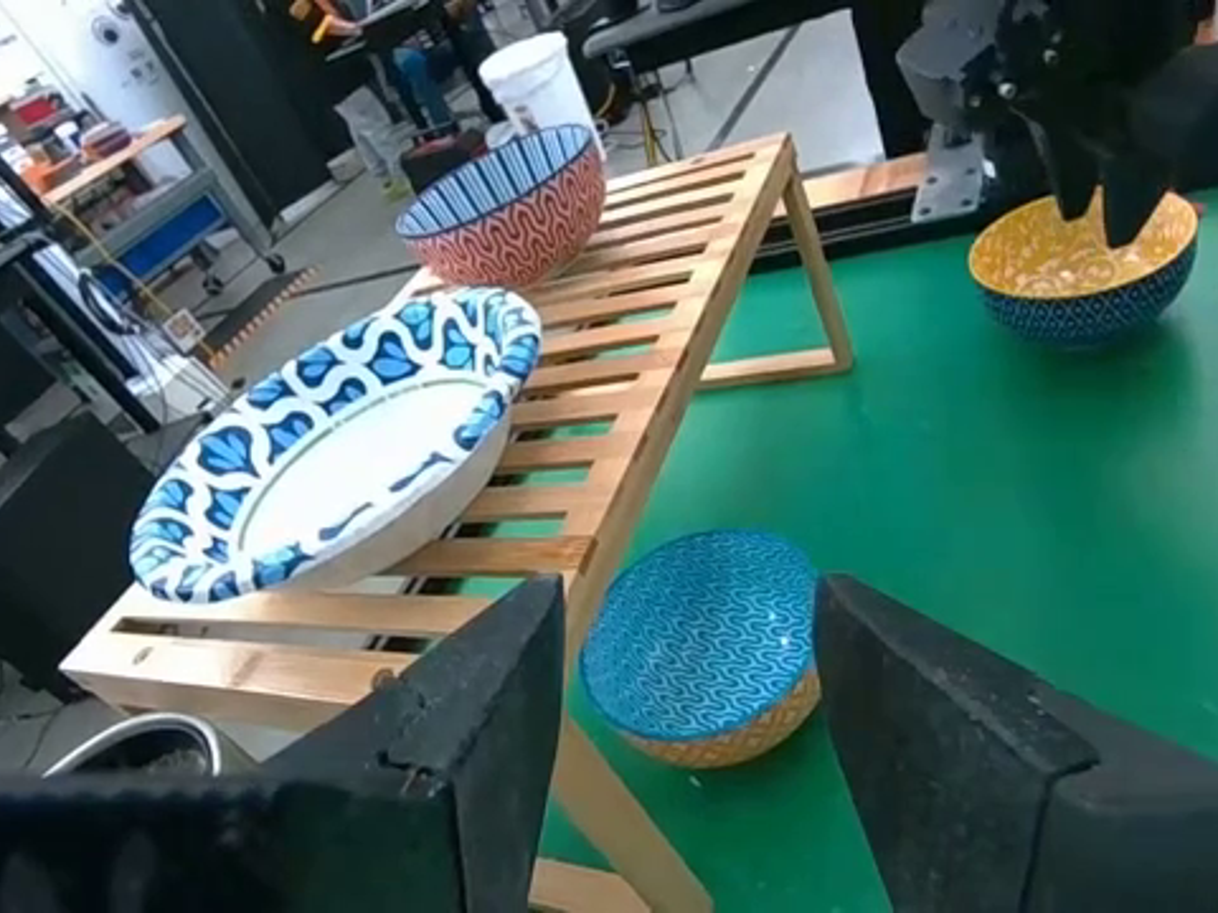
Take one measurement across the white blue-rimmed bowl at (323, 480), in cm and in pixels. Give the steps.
Physical span ≈ 16.5 cm
Edge pixels: (151, 590), (539, 331)
Span in the image = √((539 - 151)² + (590 - 331)²) = 467 px
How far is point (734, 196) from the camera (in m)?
0.462
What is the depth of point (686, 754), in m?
0.349
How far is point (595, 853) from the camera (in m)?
0.382
